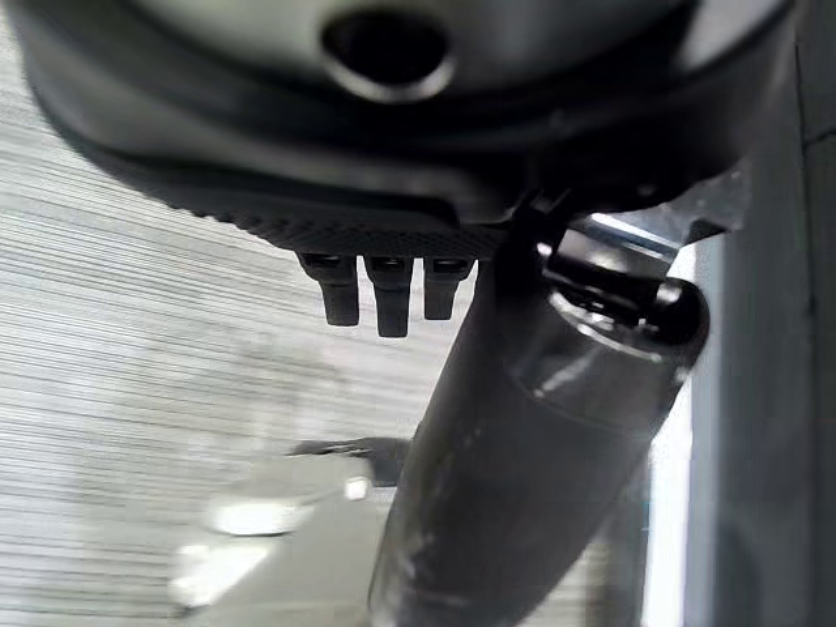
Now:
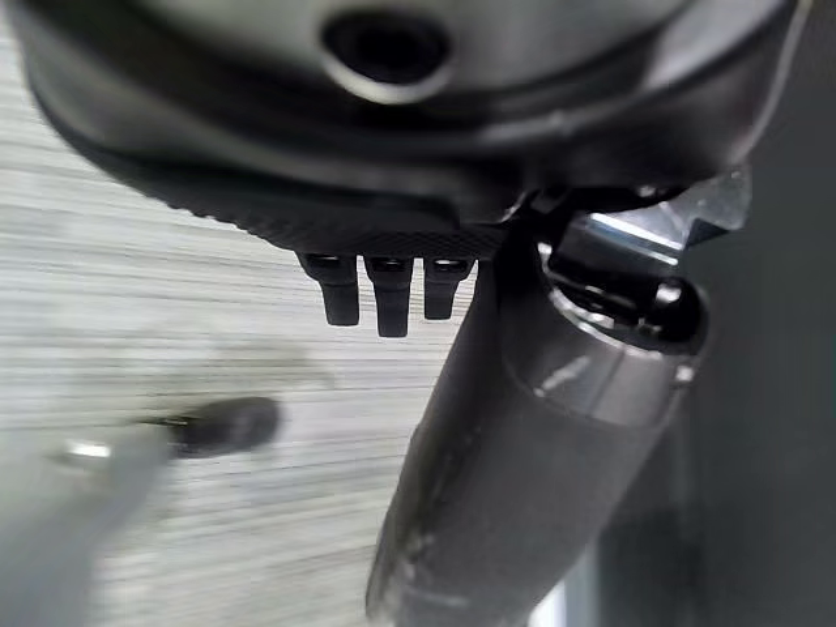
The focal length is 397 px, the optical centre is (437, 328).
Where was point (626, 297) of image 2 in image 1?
on the gripper
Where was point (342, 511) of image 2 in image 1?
hidden
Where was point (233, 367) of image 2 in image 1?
[390, 404]
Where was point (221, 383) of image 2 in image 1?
[379, 417]
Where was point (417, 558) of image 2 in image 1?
on the gripper
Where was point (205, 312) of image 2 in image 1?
[376, 352]
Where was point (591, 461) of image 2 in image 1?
on the gripper
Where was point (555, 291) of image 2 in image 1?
on the gripper
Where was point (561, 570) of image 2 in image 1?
on the gripper
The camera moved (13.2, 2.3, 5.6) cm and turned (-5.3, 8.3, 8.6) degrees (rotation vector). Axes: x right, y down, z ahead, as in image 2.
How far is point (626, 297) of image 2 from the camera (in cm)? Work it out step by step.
Same point in image 1: it moves with the camera, so can't triangulate
Depth ~ 6.3 cm
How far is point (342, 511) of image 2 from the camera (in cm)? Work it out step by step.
Same point in image 1: hidden, so can't triangulate
Depth ~ 57.7 cm
